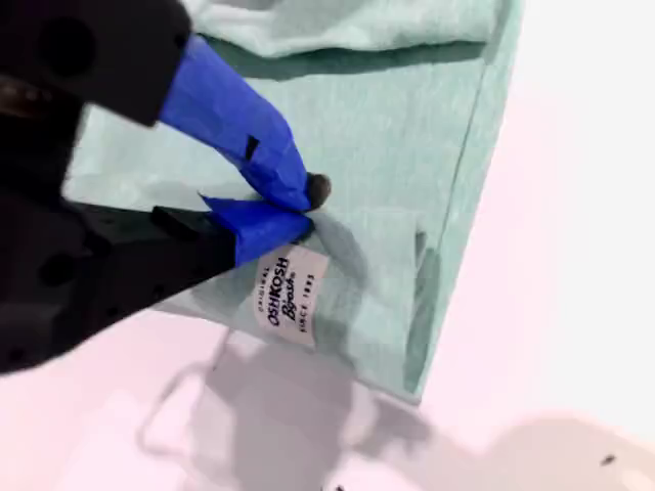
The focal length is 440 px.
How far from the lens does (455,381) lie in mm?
111

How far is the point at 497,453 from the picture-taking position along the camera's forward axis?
0.339ft

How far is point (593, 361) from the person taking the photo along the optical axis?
98mm

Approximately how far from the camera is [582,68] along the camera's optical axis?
4.23 inches

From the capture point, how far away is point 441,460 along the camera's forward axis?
107mm

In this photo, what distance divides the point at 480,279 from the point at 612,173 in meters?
0.04

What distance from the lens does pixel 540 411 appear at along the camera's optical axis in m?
0.10

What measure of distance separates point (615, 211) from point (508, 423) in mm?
59

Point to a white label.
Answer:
(288, 292)

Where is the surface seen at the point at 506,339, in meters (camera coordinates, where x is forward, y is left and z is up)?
(0.107, -0.037, -0.027)

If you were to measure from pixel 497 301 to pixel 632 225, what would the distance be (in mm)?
34

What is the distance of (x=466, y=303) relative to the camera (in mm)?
113

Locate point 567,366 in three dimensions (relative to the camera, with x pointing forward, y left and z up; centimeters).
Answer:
(10.0, -4.9, -3.2)

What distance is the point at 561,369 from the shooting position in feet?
0.33
